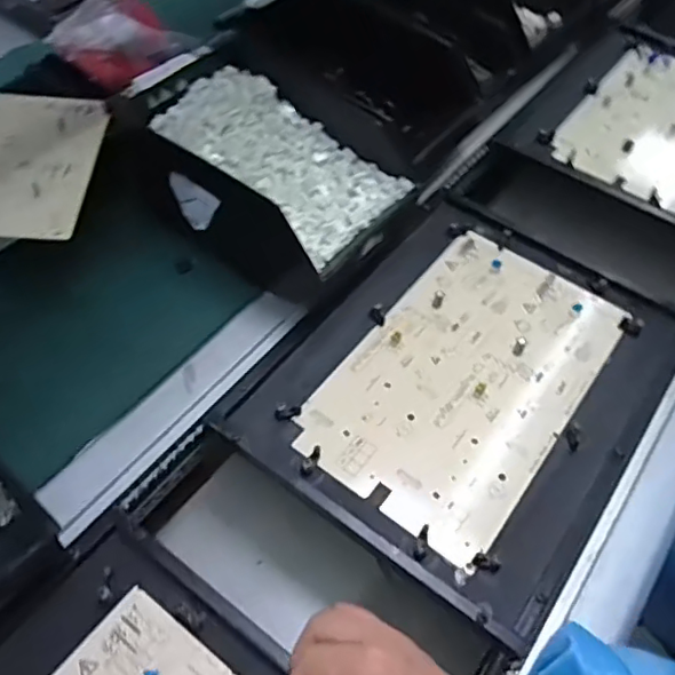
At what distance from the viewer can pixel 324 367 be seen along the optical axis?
53.8 centimetres

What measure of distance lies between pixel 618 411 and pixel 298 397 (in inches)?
10.03

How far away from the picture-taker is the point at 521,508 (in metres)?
0.479

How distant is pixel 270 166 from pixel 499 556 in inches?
14.46

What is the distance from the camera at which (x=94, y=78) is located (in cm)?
60.6

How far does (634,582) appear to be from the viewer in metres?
0.436

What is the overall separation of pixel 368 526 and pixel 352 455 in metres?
0.059

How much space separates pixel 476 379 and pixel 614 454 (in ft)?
0.387

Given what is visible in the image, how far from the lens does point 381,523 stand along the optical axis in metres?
0.462

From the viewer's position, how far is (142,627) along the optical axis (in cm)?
41.5

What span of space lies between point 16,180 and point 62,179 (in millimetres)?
33

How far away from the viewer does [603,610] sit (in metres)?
0.426

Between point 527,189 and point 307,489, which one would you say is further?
point 527,189

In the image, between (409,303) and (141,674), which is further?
(409,303)

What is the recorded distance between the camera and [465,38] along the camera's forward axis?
736mm

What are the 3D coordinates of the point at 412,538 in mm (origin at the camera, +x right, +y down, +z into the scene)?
(52, 139, 456)

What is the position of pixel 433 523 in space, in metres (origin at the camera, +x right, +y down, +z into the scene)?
(0.068, 0.132, 0.466)

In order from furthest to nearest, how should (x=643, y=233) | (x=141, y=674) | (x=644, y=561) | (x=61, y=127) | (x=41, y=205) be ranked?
(x=643, y=233) > (x=61, y=127) > (x=41, y=205) > (x=644, y=561) > (x=141, y=674)

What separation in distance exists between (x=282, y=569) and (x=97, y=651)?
0.573 feet

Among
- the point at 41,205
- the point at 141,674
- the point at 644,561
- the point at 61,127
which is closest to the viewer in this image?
the point at 141,674

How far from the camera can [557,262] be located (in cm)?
62.1

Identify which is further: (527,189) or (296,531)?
(527,189)

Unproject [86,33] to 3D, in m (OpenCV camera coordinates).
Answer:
(-0.234, -0.283, 0.613)
